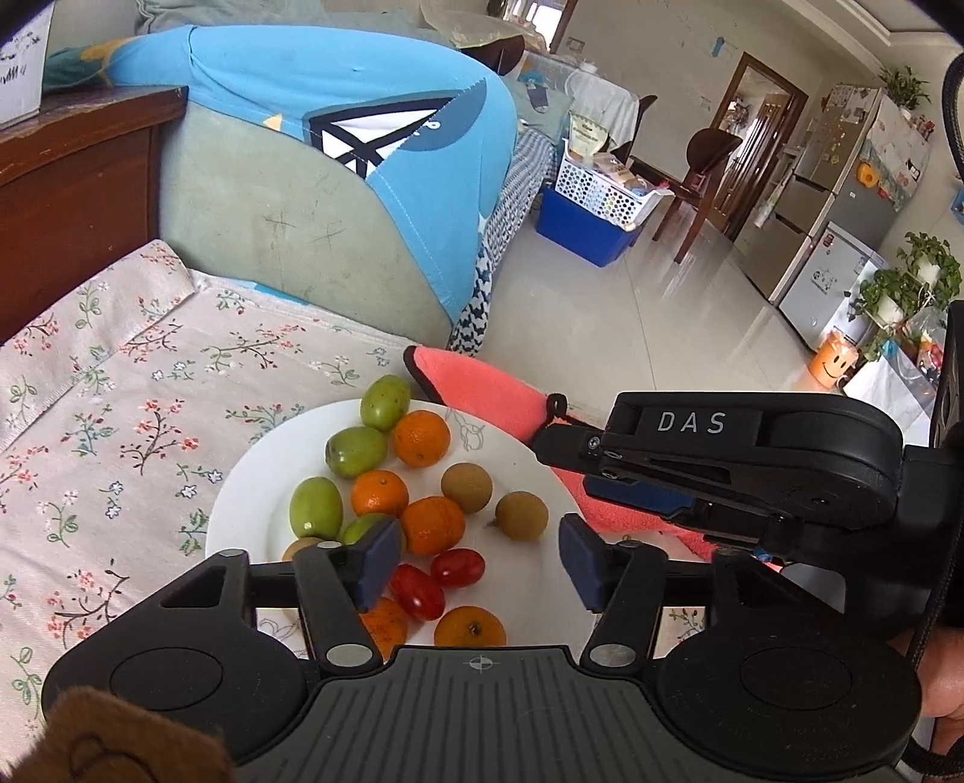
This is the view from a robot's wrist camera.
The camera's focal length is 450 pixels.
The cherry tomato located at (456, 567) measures 3 cm across.
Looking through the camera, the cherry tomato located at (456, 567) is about 21 cm away.
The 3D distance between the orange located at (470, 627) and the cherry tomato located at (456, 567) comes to 4 cm.
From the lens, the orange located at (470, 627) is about 18 cm away.
